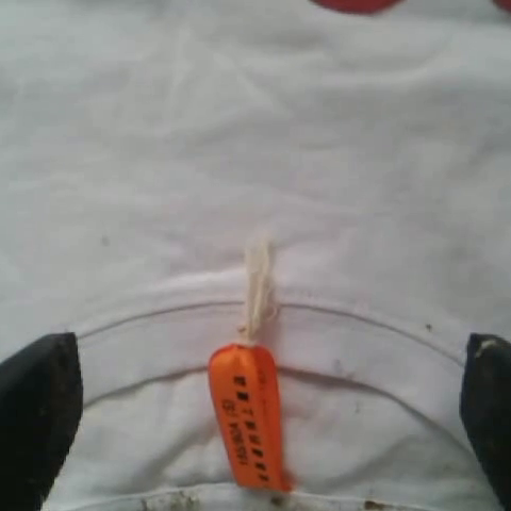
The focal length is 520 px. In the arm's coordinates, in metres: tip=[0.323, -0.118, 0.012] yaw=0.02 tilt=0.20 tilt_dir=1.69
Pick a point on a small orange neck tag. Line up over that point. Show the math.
Small orange neck tag: at (247, 416)
Going straight down, the gripper lands at: (277, 332)
Offset right in the image ~ -0.007 m
Offset up in the image ~ -0.016 m
Image right, in the arm's axes = (cos(yaw), sin(yaw)) = (cos(0.02), sin(0.02)) = (1.000, 0.020)
Image up, in the arm's axes = (-sin(yaw), cos(yaw)) = (-0.020, 1.000)
Move = offset right * image right + offset up * image up = -0.007 * (1.000, 0.020) + (-0.016) * (-0.020, 1.000) = (-0.007, -0.016) m
Goal = tip + move = (0.323, -0.118) + (-0.007, -0.016) = (0.316, -0.134) m
Distance to move = sqrt((-0.007)**2 + (-0.016)**2) = 0.017 m
Already lined up (within 0.02 m)? 0.017 < 0.02, so yes
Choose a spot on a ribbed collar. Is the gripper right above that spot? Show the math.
Ribbed collar: at (357, 357)
Going straight down, the gripper lands at: (277, 332)
Offset right in the image ~ 0.022 m
Offset up in the image ~ -0.007 m
Image right, in the arm's axes = (cos(yaw), sin(yaw)) = (cos(0.02), sin(0.02)) = (1.000, 0.020)
Image up, in the arm's axes = (-sin(yaw), cos(yaw)) = (-0.020, 1.000)
Move = offset right * image right + offset up * image up = 0.022 * (1.000, 0.020) + (-0.007) * (-0.020, 1.000) = (0.022, -0.007) m
Goal = tip + move = (0.323, -0.118) + (0.022, -0.007) = (0.345, -0.125) m
Distance to move = sqrt(0.022**2 + (-0.007)**2) = 0.023 m
Lined up (within 0.02 m)? 0.023 >= 0.02, so no
